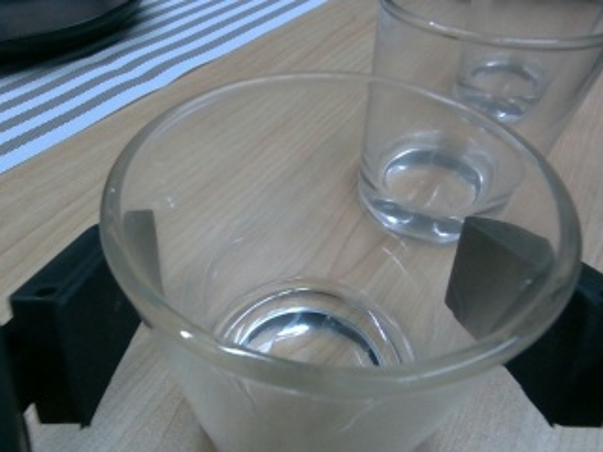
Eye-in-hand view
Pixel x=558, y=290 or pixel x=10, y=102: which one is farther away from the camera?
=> Pixel x=10, y=102.
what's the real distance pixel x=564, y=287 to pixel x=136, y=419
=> 11.6 cm.
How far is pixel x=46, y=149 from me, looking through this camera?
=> 21.1 cm.
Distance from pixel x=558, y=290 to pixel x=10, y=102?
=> 30.2 cm.
